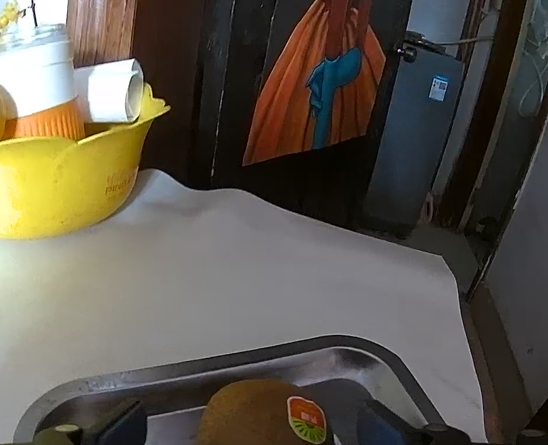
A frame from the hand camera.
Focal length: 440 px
Operator: I need to know: is pixel [405, 224] nearer the camera than pixel [399, 371] is?
Robot: no
Operator: For pixel [122, 156] and pixel [450, 413], which is farther from the camera?
Robot: pixel [122, 156]
Operator: Which object has the greater depth, pixel [103, 307] or pixel [299, 64]?
Robot: pixel [299, 64]
Operator: If I'm looking through this camera, how far away is pixel [40, 165] in centimetres? Number only.
Robot: 25.0
